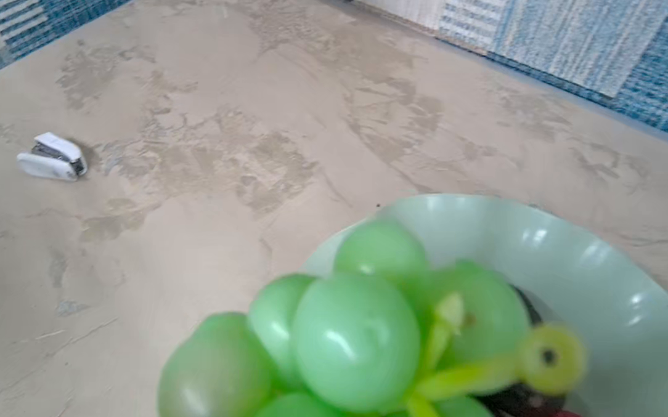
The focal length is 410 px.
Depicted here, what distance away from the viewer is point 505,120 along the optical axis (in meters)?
0.437

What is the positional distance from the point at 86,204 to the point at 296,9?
1.202 feet

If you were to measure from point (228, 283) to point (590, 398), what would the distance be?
0.243 m

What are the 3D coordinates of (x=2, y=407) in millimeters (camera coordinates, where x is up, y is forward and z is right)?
(-129, 263, -230)

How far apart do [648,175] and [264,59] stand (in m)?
0.390

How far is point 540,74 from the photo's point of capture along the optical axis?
50.1 cm

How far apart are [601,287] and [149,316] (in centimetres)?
30.3

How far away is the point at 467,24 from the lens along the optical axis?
1.693 feet

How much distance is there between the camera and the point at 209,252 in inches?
13.33

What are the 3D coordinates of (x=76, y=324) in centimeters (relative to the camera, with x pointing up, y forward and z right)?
(-8.4, 29.8, -19.9)

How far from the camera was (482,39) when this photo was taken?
0.516 m

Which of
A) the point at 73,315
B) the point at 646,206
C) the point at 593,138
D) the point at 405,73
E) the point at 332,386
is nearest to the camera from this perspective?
the point at 332,386

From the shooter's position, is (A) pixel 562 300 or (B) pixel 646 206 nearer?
(A) pixel 562 300

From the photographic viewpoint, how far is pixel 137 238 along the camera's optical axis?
13.53 inches

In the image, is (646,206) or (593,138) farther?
(593,138)

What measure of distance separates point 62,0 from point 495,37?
1.982ft

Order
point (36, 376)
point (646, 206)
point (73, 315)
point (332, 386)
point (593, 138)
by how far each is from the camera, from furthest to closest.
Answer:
point (593, 138) → point (646, 206) → point (73, 315) → point (36, 376) → point (332, 386)

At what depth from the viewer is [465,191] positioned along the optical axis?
0.384 meters

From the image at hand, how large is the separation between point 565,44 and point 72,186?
52.2 centimetres

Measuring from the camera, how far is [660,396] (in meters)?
0.257

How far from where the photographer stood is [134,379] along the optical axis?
280mm

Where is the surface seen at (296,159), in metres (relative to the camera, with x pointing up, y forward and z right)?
(0.045, 0.400, -0.039)

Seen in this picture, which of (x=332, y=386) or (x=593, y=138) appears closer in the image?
(x=332, y=386)
